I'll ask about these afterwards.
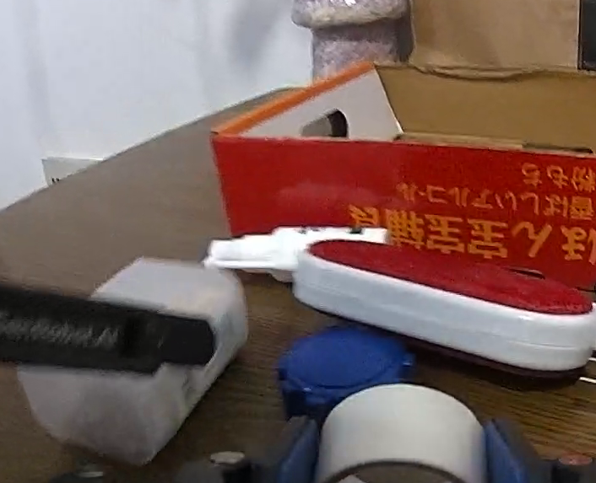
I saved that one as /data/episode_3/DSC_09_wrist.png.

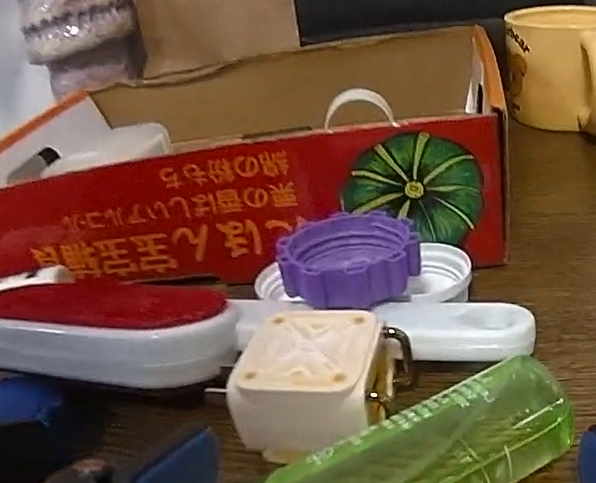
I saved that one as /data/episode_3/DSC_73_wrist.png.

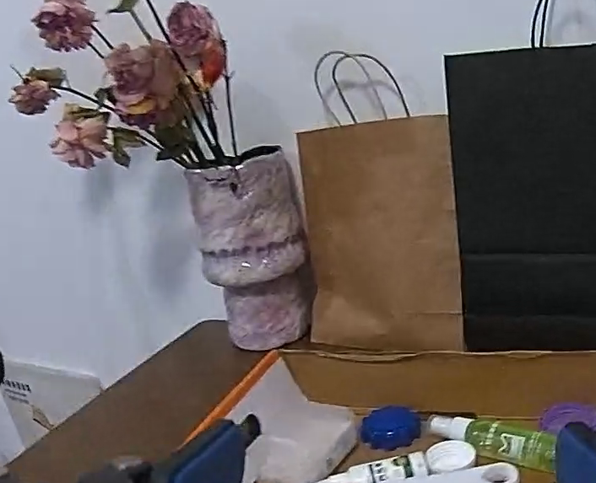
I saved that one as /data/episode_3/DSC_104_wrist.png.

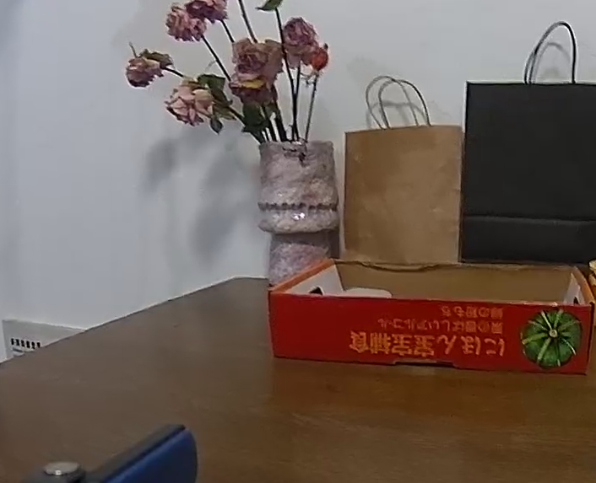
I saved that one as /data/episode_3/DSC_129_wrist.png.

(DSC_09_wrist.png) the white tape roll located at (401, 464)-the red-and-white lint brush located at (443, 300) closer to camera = white tape roll
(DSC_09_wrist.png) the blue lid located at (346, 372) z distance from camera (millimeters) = 227
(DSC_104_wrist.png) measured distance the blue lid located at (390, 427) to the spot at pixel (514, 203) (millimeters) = 243
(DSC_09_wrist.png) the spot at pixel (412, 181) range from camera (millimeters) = 308
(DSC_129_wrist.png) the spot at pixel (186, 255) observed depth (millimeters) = 1261
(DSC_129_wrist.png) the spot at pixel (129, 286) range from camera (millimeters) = 1339
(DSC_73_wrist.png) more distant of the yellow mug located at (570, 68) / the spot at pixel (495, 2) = spot at pixel (495, 2)
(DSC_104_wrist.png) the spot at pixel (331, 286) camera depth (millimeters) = 774
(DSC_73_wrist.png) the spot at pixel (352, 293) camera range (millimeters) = 218
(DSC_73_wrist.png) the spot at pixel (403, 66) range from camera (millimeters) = 449
